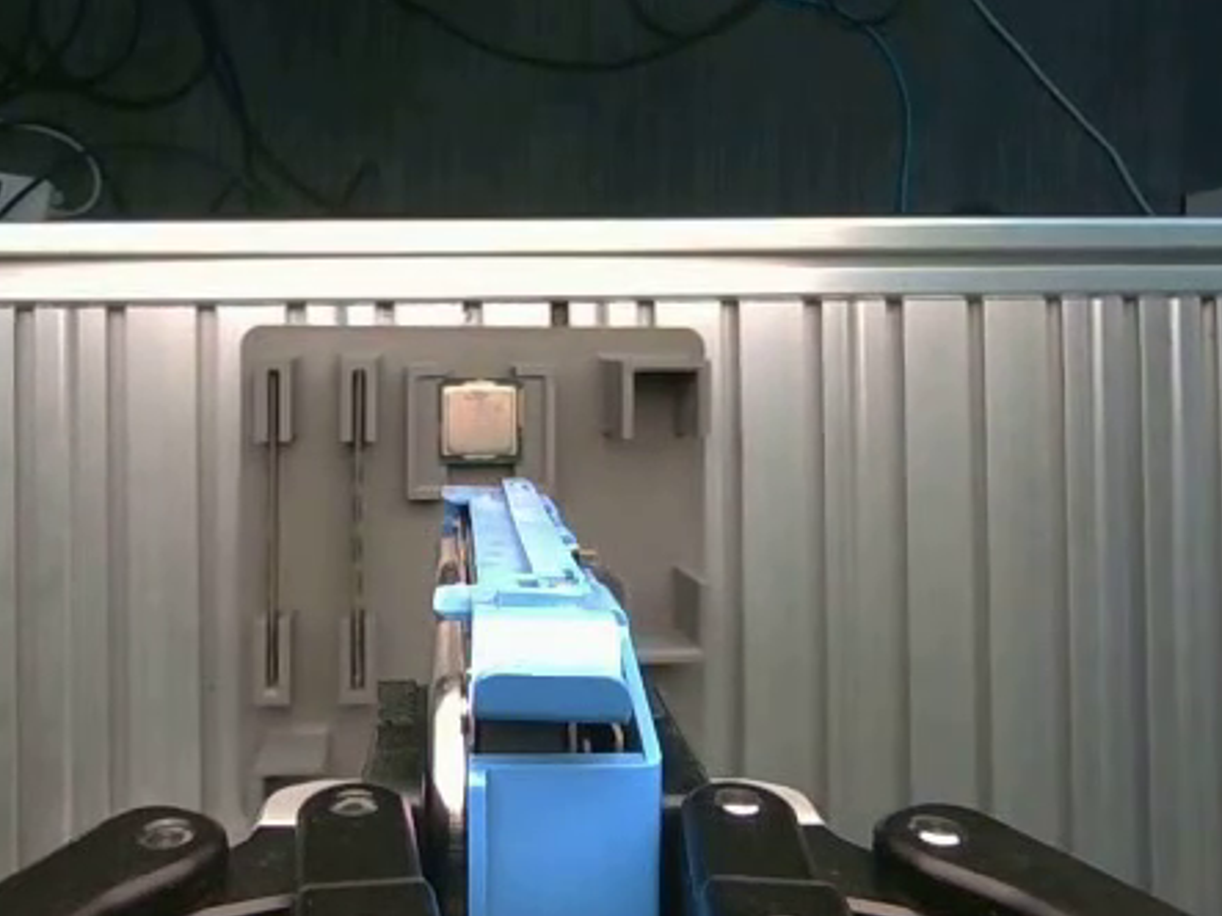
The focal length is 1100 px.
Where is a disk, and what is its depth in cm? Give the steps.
Position in the image: (536, 594)
Opposite edges: (431, 720), (652, 720)
Apparent span = 652 - 431 = 221 px
True span ≈ 2.6 cm
Depth = focal length · true span / apparent span = 1100 · 2.6 / 221 = 12.9 cm
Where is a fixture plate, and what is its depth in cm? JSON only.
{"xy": [646, 495], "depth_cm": 48.9}
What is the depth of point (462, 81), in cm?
129.8
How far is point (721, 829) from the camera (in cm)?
11.0
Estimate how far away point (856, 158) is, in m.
1.325
